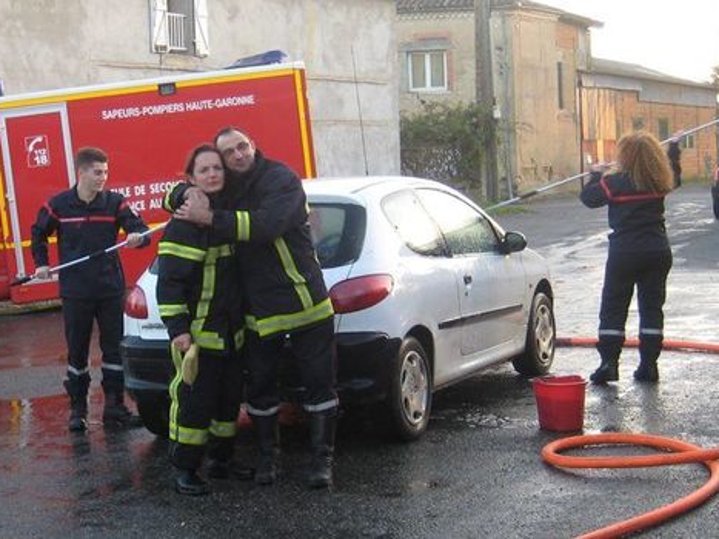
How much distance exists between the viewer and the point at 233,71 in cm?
1545

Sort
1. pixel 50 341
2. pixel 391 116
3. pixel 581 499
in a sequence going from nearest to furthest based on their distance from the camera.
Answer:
1. pixel 581 499
2. pixel 50 341
3. pixel 391 116

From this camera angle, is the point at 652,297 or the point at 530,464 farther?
the point at 652,297

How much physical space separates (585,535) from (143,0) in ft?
65.3

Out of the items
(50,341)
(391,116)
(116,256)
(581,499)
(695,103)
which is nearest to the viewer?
(581,499)

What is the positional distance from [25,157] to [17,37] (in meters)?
6.88

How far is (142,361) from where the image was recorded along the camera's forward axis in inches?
294

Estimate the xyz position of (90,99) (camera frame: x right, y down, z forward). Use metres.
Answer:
(-2.99, -1.89, 15.13)

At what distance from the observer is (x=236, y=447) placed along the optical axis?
7773 mm

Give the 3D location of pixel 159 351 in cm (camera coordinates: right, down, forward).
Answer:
(-109, 45, 741)

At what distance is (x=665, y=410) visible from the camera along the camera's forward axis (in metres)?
8.24

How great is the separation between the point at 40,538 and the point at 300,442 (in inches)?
85.8

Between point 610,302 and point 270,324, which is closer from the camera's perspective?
point 270,324

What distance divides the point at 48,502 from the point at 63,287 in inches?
80.4

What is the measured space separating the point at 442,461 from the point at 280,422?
155cm

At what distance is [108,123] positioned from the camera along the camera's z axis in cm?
1522

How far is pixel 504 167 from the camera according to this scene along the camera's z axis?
44670mm

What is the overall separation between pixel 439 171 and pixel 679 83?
73.0 ft

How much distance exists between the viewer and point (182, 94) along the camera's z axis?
15305 mm

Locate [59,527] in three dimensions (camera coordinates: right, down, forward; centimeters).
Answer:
(-134, 115, 606)

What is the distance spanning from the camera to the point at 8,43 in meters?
21.2

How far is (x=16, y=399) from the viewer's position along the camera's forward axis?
10.1m

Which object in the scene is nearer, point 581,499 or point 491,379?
point 581,499
